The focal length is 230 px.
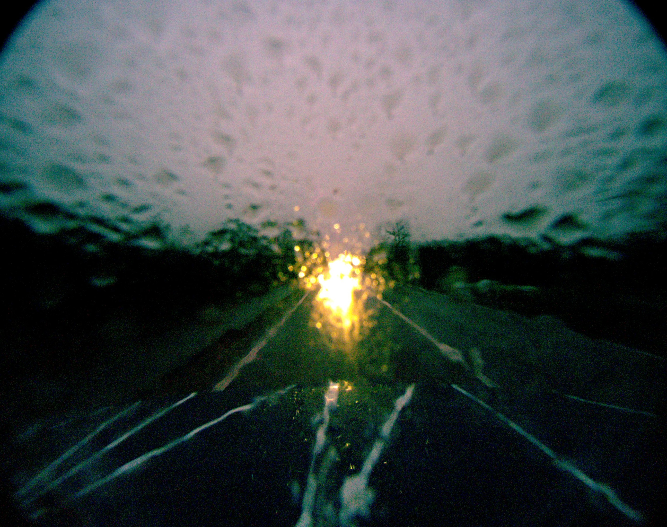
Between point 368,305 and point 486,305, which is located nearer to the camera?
point 368,305

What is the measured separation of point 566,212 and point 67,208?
66.4m

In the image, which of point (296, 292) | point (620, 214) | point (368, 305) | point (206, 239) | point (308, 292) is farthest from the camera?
point (206, 239)

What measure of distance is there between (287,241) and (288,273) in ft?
75.7

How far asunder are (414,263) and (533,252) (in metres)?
20.0

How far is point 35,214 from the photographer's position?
3468 centimetres

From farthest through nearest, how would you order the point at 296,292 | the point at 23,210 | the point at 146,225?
the point at 146,225, the point at 23,210, the point at 296,292

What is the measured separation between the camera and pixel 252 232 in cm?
7275

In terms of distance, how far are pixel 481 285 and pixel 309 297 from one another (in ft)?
74.1

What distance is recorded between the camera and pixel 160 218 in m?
65.8

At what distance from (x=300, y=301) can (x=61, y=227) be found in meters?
53.9

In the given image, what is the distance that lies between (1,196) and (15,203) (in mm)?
2605

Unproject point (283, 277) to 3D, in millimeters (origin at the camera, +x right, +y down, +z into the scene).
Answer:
(-5984, 1360, 27156)

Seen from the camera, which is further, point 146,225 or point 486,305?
point 146,225

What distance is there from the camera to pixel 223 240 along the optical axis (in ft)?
213

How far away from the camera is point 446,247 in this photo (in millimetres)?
49870

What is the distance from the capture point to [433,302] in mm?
10145

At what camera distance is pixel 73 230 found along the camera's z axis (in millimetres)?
39365

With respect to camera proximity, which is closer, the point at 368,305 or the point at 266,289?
the point at 368,305

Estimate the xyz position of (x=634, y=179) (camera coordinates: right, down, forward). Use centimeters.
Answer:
(1289, -373, 1007)

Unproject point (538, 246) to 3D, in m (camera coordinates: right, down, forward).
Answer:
(33.36, -3.17, 38.40)

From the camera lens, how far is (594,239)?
127 ft

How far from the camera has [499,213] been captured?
2219mm
